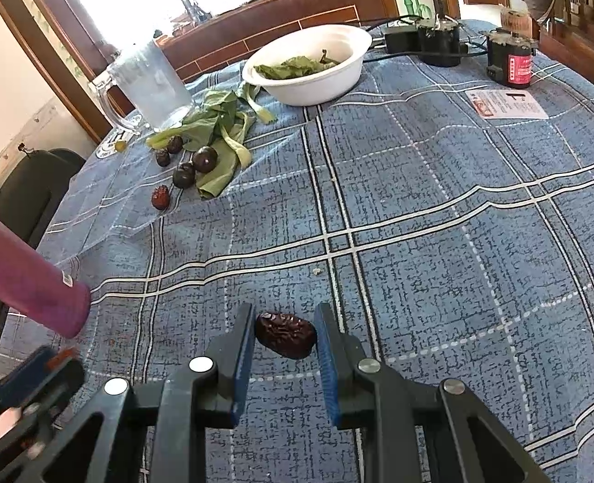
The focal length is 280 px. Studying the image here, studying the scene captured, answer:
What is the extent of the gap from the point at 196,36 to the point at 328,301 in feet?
3.360

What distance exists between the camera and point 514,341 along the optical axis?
107mm

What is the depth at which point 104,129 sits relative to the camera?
1181 mm

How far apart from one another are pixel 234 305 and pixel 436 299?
0.396 feet

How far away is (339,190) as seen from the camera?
0.664 feet

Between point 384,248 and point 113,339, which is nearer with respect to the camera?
point 384,248

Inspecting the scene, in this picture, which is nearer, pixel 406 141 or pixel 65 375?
pixel 65 375

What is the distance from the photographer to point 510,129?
0.595 ft

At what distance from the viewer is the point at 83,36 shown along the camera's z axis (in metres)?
0.744

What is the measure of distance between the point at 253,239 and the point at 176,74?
29.8 centimetres

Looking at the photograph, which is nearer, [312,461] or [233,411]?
[233,411]

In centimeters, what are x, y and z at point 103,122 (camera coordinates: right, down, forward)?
(-103.2, -64.4, 116.8)

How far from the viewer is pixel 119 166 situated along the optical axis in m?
0.383

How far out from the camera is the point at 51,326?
0.190 metres

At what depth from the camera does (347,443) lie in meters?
0.110

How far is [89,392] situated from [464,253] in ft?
0.960

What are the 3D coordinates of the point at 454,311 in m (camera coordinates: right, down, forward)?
(0.083, 0.037, 0.130)
